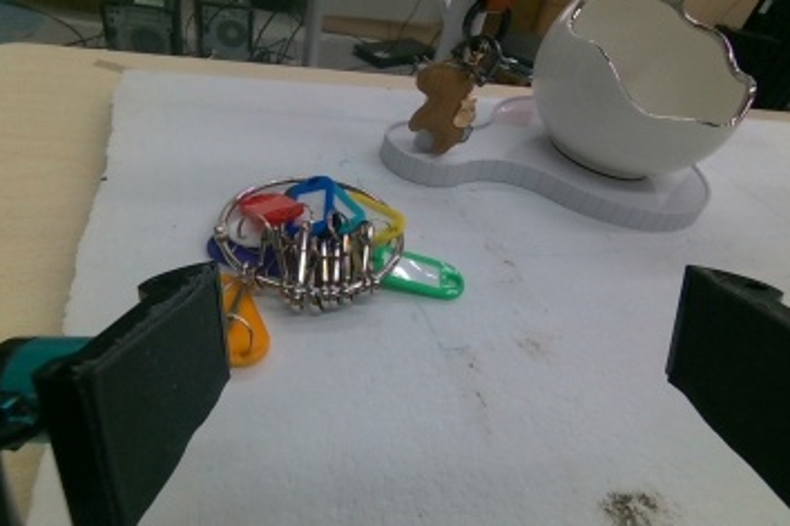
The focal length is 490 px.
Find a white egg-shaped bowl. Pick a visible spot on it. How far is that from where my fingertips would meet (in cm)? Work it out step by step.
Where the fingertips would meet: at (440, 290), depth ≈ 11.4 cm
White egg-shaped bowl: at (643, 90), depth ≈ 36.5 cm
Forward = object depth - fingertip depth = 36.5 - 11.4 = 25.1 cm
Right of the fingertips ≈ 17.5 cm
Down from the fingertips ≈ -13.5 cm
Distance = √(forward² + right² + down²) = √(25.1² + 17.5² + (-13.5)²) = 33.4 cm
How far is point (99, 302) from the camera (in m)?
0.19
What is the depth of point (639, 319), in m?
0.25
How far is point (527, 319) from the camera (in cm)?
23.0
